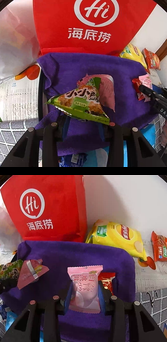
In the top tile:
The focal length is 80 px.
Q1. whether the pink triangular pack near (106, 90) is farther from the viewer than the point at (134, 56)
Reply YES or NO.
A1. NO

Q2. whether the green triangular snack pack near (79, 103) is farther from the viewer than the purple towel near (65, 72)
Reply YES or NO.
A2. NO

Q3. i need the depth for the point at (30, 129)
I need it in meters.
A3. About 0.059 m

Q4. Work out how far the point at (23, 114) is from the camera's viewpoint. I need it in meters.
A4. About 0.127 m

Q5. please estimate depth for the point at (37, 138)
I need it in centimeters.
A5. About 5.7 cm

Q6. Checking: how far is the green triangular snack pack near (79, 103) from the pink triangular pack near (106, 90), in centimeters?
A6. About 6.7 cm

